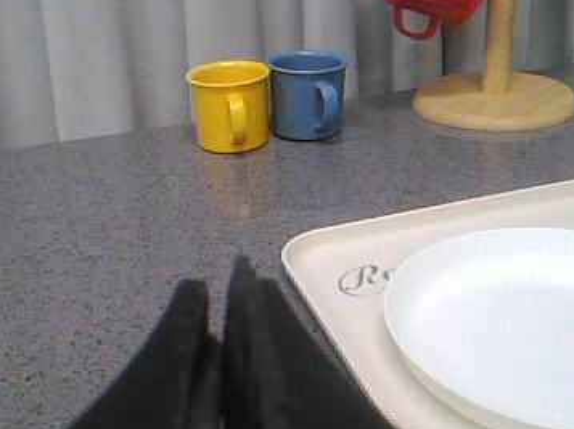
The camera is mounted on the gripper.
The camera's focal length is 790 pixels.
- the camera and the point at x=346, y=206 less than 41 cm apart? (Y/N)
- N
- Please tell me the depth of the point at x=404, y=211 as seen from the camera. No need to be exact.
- 60 cm
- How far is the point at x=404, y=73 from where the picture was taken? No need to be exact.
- 86 cm
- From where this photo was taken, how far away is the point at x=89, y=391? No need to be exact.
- 42 cm
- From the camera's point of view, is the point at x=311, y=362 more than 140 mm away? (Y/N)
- N
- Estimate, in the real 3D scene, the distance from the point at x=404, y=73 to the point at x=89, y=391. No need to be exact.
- 56 cm
